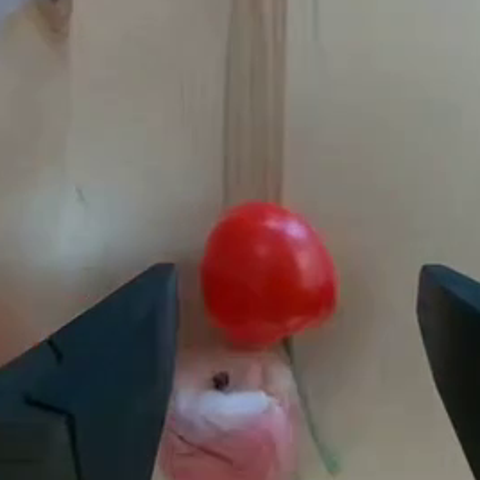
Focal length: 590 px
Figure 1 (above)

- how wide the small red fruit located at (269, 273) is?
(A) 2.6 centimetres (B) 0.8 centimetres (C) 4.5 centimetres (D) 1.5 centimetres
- (A) 2.6 centimetres
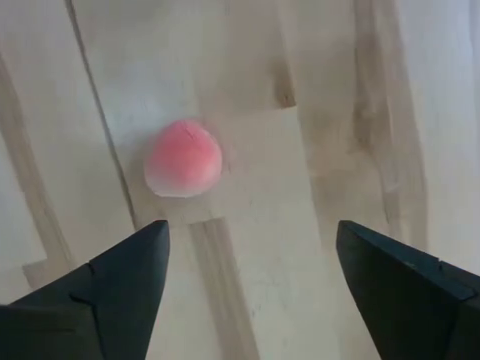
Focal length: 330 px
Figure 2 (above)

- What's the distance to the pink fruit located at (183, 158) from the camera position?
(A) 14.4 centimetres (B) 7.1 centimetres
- (A) 14.4 centimetres
